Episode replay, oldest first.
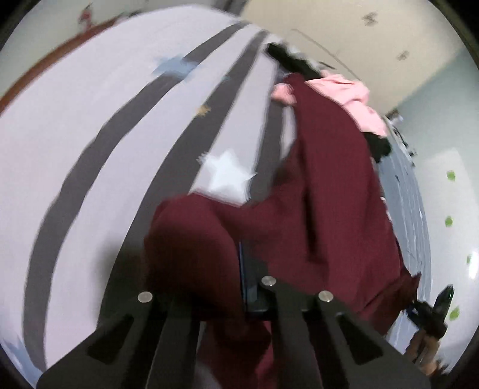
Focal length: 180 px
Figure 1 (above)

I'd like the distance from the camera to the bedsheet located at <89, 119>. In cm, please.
about 17.3 cm
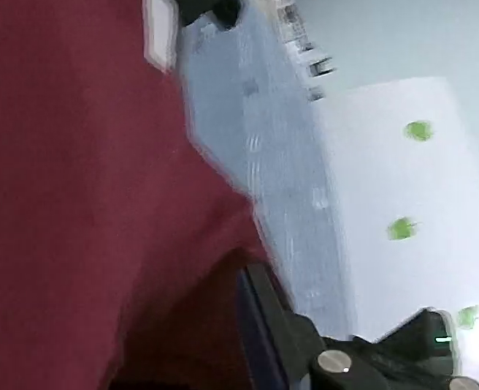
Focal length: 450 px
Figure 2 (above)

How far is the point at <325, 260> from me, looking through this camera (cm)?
about 106.5 cm
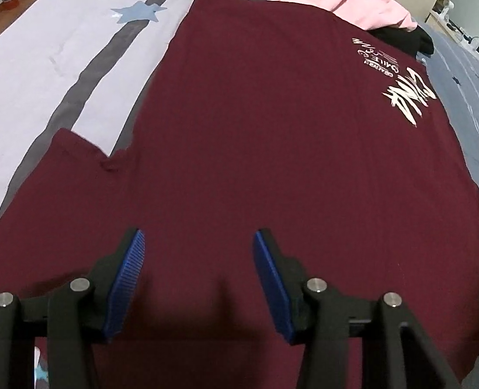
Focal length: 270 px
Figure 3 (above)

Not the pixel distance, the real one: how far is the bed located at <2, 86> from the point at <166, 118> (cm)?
about 28.6 cm
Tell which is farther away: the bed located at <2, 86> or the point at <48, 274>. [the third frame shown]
the bed located at <2, 86>
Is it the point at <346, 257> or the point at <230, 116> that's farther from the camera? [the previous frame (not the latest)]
the point at <346, 257>
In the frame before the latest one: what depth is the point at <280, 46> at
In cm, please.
about 127.3 cm
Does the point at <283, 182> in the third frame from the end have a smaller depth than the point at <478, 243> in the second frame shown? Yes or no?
yes
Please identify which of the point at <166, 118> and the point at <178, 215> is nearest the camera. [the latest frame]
the point at <178, 215>
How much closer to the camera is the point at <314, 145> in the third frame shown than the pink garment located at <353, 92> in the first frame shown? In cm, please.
11.6 cm
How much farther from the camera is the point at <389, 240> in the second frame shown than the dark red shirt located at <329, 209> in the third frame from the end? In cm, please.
119.9 cm
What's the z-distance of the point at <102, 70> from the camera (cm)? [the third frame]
about 30.3 cm
